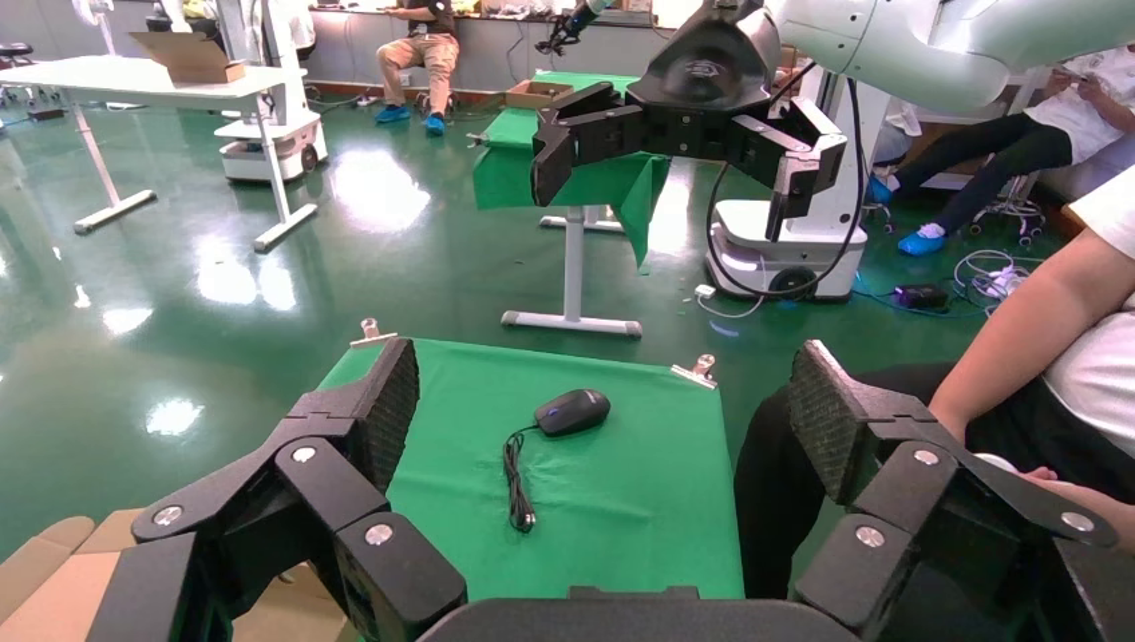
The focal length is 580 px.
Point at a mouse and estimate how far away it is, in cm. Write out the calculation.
Position in the image: (577, 411)
Edges: (536, 424), (608, 400)
Size in pixels = sqrt((608 - 536)^2 + (424 - 400)^2) = 76 px
Actual size: about 10.2 cm
Depth = focal length * actual size / size in pixels = 580 * 10.2 / 76 = 77.8 cm
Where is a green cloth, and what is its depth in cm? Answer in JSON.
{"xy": [628, 482], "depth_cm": 71.8}
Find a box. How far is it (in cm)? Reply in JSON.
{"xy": [190, 56], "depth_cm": 257.7}
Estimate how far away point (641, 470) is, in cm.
73.6
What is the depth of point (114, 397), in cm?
193.2
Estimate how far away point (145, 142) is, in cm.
404.6
